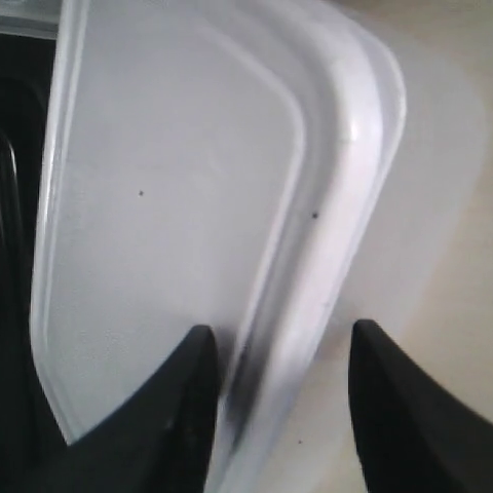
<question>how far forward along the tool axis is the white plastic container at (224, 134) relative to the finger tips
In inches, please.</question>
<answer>I'd say 0.6 in.</answer>
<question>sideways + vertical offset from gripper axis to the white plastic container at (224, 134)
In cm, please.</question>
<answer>To line the gripper up with the white plastic container at (224, 134) in its own frame, it should move 1.3 cm left and 5.1 cm up.</answer>
